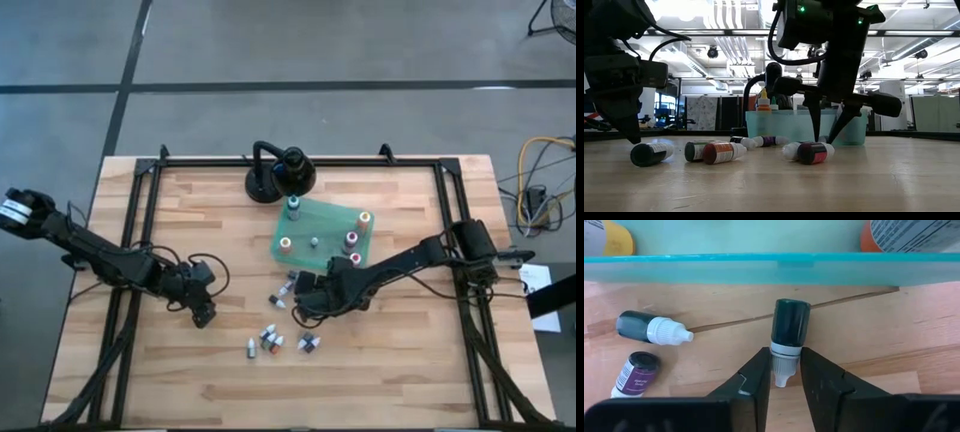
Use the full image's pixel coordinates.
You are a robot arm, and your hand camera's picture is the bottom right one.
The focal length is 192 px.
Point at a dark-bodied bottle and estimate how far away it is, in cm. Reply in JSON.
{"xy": [789, 334], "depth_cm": 9.8}
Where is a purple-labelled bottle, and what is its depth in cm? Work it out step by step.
Pixel: (635, 374)
Endpoints: (621, 370), (648, 385)
Span in pixels = √((648 - 621)² + (385 - 370)²) = 31 px
Actual span ≈ 1.9 cm
Depth = focal length · actual span / span in pixels = 192 · 1.9 / 31 = 11.8 cm
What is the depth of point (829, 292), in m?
0.110
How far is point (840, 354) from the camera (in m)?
0.109
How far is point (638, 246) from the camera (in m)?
0.136
